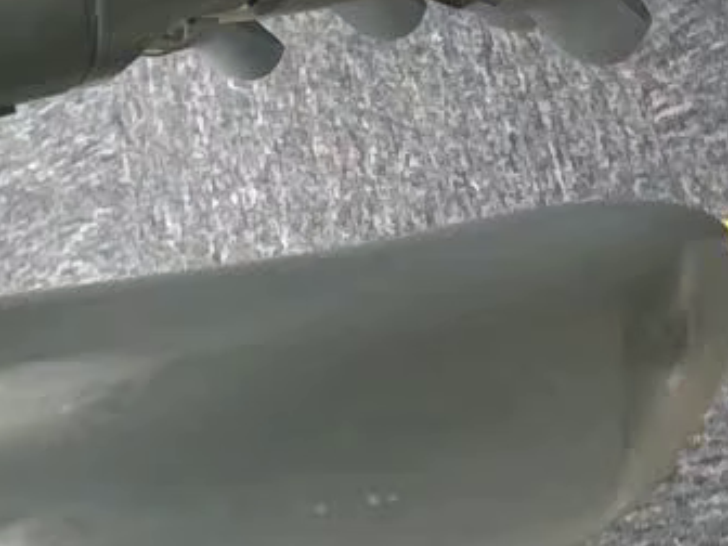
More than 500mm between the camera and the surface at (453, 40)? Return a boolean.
true
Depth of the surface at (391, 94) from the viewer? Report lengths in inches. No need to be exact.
It's roughly 33in from the lens.
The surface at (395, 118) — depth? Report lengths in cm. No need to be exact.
Estimated at 83cm.
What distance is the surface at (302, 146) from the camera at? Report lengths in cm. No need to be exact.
Estimated at 89cm.
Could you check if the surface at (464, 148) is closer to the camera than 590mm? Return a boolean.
false
